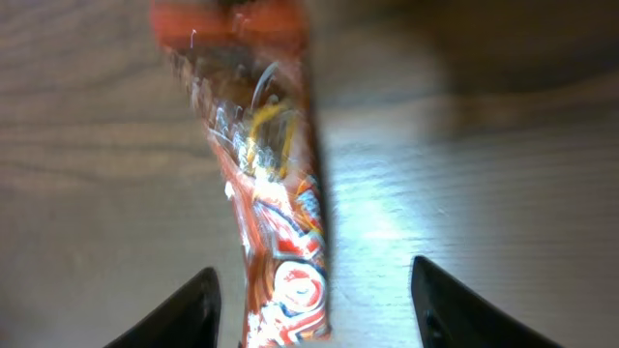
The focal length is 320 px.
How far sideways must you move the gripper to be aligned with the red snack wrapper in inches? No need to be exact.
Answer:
Left: 1 inch.
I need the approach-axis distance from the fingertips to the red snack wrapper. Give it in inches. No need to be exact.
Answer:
Approximately 2 inches.
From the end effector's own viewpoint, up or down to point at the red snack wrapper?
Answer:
Up.
